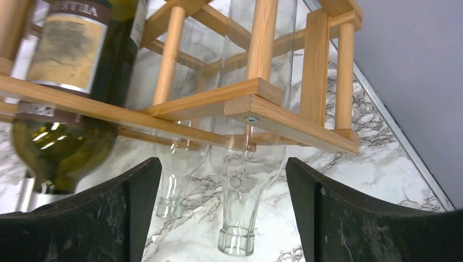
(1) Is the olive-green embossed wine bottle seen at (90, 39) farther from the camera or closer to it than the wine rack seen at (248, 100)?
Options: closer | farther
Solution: farther
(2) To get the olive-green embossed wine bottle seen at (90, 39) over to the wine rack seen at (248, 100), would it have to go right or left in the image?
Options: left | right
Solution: right
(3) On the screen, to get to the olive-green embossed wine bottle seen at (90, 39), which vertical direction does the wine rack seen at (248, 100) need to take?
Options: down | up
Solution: up
